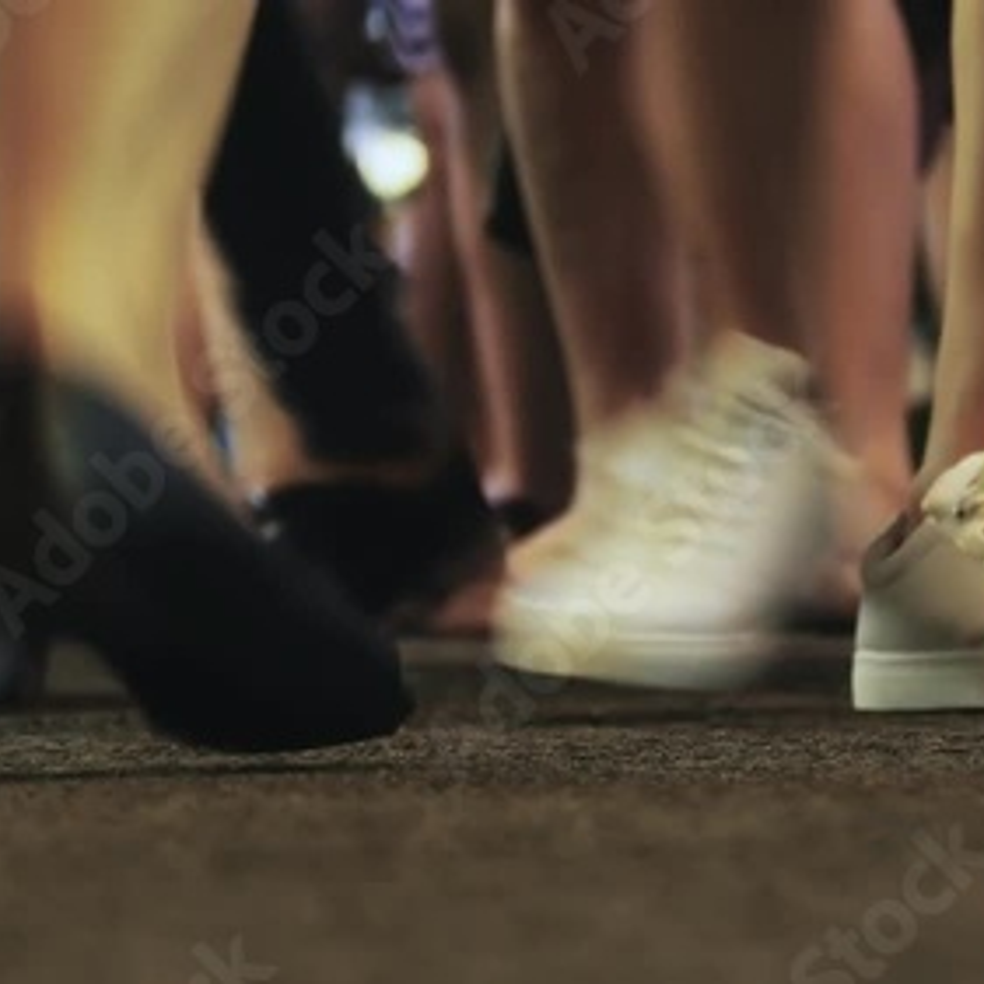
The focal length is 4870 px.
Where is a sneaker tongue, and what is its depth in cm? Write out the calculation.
Pixel: (754, 369)
Opposite edges: (705, 358), (810, 376)
Size in pixels = sqrt((810 - 705)**2 + (376 - 358)**2) = 107 px
True size ~ 5.9 cm
Distance from the camera = focal length * true size / size in pixels = 4870 * 5.9 / 107 = 268.5 cm
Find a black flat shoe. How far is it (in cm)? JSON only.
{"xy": [159, 579], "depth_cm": 210.8}
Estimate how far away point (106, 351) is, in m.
2.14
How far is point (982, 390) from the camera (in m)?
2.65
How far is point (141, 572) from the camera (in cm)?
210.6
